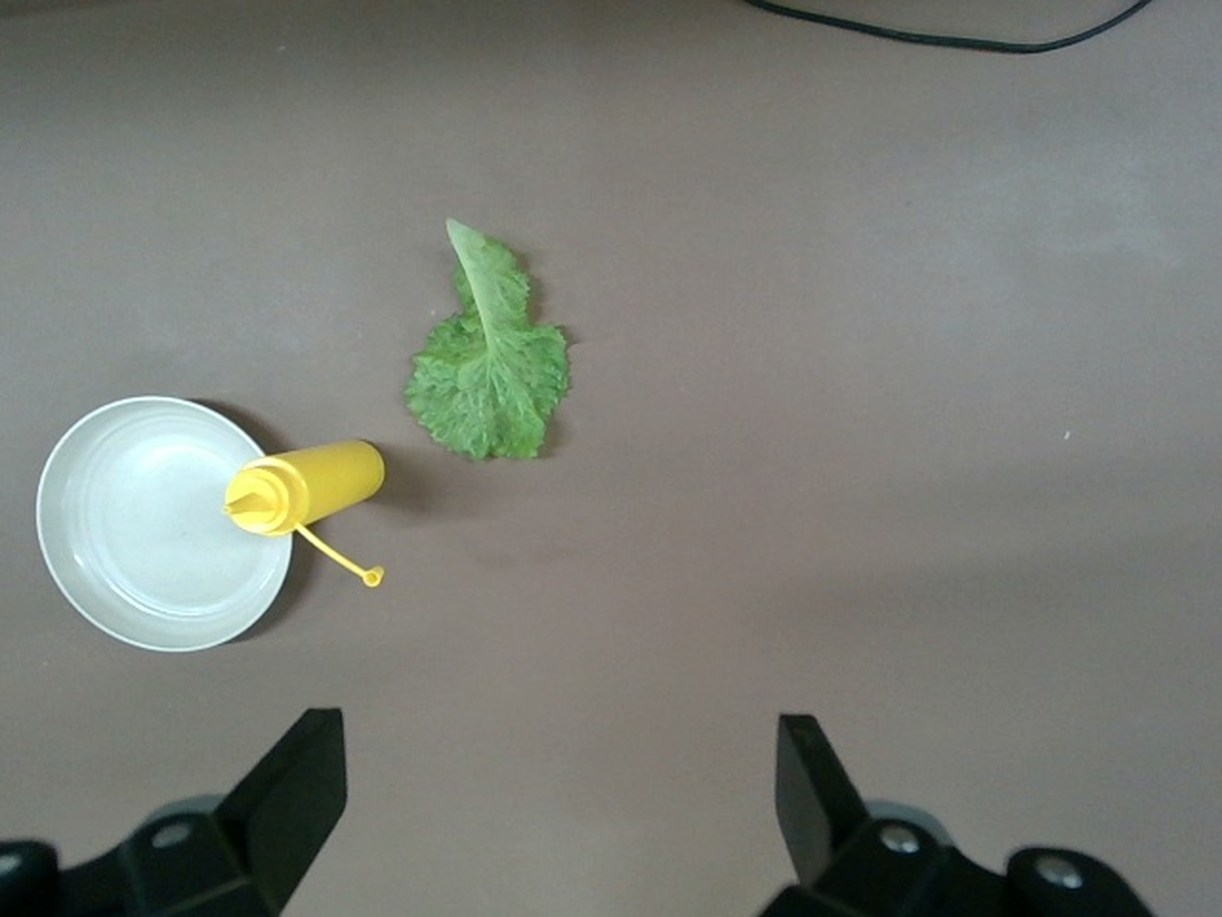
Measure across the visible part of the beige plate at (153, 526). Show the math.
True size: about 19.8 cm
Edges: (115, 401), (203, 648)
Size in the image = sqrt((203 - 115)^2 + (648 - 401)^2) = 262 px
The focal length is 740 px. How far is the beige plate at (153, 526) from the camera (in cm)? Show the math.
Depth = focal length * true size / size in the image = 740 * 19.8 / 262 = 55.9 cm
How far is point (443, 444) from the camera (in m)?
0.564
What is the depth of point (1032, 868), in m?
0.096
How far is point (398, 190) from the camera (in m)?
0.541
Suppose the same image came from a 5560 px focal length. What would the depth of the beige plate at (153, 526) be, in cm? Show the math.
Depth = focal length * true size / size in the image = 5560 * 19.8 / 262 = 420.2 cm
